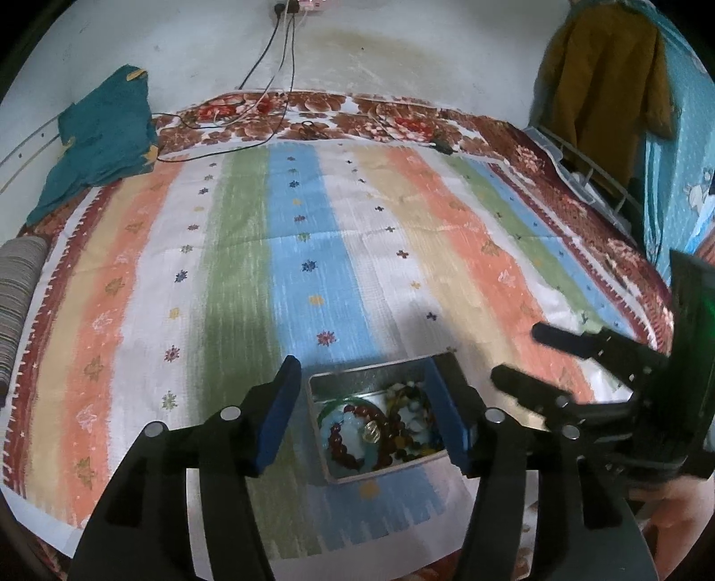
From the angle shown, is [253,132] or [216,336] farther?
[253,132]

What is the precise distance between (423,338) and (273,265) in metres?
0.225

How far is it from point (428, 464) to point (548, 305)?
1.190ft

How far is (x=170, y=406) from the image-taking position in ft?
0.716

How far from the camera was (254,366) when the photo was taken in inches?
10.73

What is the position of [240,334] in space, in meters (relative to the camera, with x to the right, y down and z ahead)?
(-0.140, 0.045, 0.294)

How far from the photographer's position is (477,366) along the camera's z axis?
31.4 centimetres

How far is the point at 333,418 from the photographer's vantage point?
246mm

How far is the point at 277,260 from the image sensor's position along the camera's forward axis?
0.377m

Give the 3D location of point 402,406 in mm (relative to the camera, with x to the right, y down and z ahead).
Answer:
(42, 118, 271)

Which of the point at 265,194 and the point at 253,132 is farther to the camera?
the point at 253,132

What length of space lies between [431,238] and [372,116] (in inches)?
24.24

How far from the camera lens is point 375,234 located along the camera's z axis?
1.446 feet

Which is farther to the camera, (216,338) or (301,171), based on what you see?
(301,171)

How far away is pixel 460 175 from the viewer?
2.252ft

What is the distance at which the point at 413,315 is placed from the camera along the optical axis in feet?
1.161

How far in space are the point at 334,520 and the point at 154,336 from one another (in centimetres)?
28.5

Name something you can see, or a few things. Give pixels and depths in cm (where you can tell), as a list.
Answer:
- teal cloth (103, 134)
- metal box (322, 389): 23.8 cm
- grey striped bolster (18, 291)
- striped cover (313, 250): 40.0 cm
